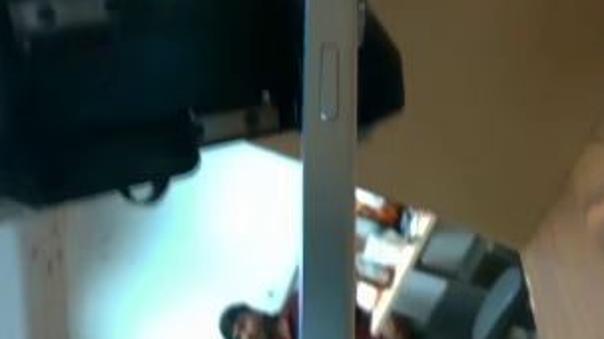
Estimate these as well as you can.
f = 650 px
depth of the spot at (593,326):
64 cm.
distance from camera to the spot at (98,84):
20 cm.
straight-line distance the spot at (2,60) to the spot at (98,84):
3 cm.
closer to viewer the spot at (497,128) vs the spot at (78,142):
The spot at (78,142).
